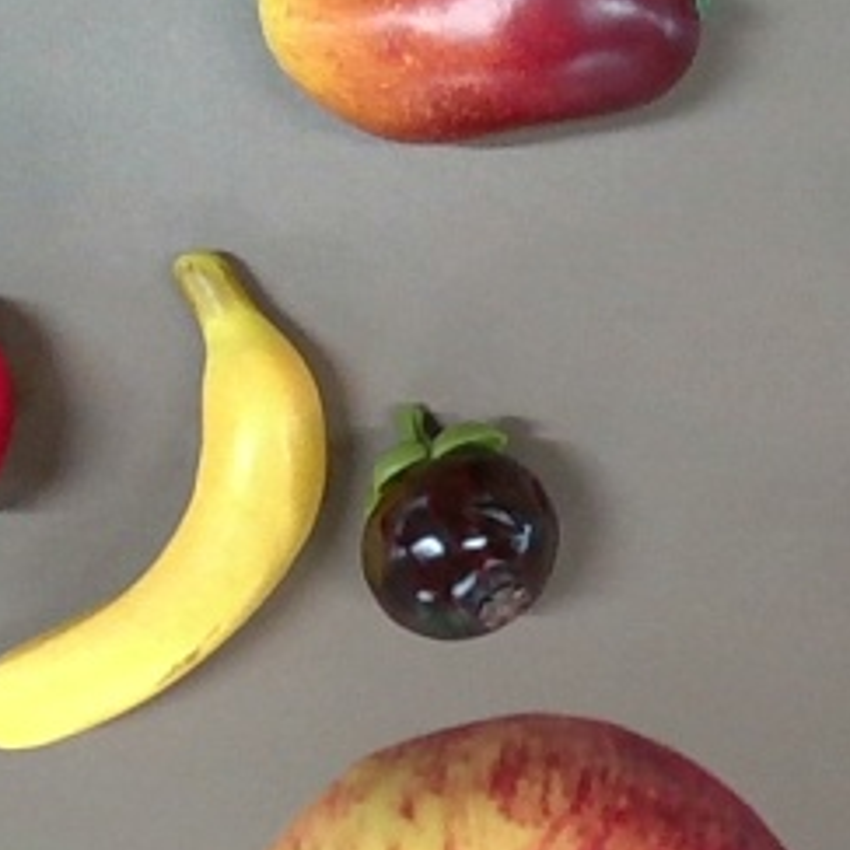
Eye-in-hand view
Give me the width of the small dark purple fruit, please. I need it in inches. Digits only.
2.2
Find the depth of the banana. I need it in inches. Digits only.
17.5
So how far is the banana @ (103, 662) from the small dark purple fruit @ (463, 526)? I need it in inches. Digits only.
5.5
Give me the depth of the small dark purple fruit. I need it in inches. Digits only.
15.8
